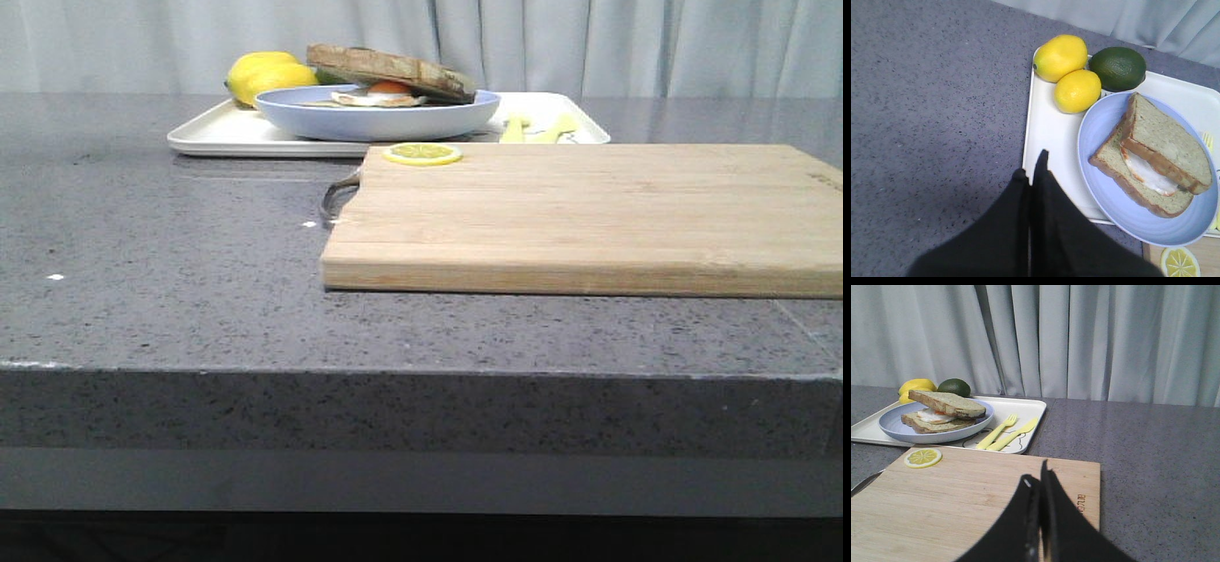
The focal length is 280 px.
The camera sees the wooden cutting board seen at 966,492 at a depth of 39.0 cm.
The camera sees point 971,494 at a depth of 38.8 cm.
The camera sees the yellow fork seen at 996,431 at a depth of 57.2 cm.
